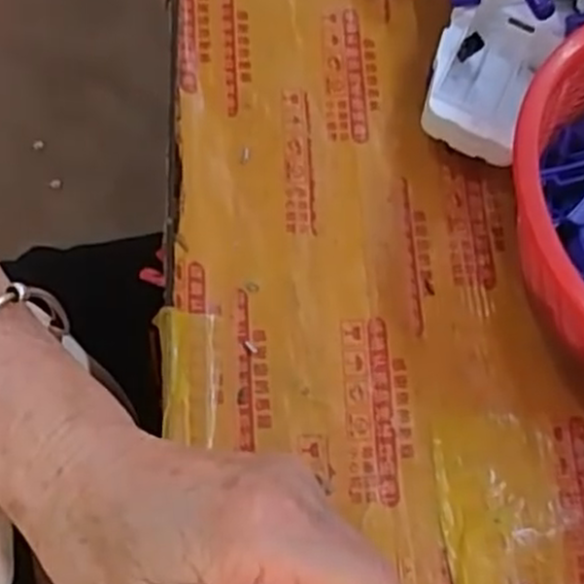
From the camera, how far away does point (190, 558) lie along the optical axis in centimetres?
21.3

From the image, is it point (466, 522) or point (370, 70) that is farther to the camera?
point (370, 70)

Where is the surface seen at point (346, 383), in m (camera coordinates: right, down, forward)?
(0.023, 0.039, 0.329)

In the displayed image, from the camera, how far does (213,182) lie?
35.7 centimetres

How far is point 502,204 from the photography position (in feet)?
1.23

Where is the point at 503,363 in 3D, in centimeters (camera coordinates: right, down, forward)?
(9.4, 3.2, 34.2)

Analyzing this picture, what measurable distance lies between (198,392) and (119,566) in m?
0.11

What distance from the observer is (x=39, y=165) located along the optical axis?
114.5cm

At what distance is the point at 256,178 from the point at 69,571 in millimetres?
198

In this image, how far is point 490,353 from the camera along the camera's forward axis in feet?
1.13

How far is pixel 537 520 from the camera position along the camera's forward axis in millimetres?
313

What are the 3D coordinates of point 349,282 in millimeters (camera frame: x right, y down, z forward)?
(26, -4, 350)

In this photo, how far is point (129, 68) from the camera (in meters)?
1.27

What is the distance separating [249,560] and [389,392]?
0.13 metres

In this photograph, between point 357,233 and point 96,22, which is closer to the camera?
point 357,233

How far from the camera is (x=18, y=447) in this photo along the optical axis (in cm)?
24.2

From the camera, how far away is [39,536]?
0.24 m

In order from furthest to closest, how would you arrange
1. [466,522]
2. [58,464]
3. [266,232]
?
[266,232] → [466,522] → [58,464]

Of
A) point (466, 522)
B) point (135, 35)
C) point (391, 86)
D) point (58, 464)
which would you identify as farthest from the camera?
point (135, 35)

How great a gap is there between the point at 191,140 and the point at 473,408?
6.96 inches

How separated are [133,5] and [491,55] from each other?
1054 millimetres

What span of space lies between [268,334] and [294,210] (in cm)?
6.2
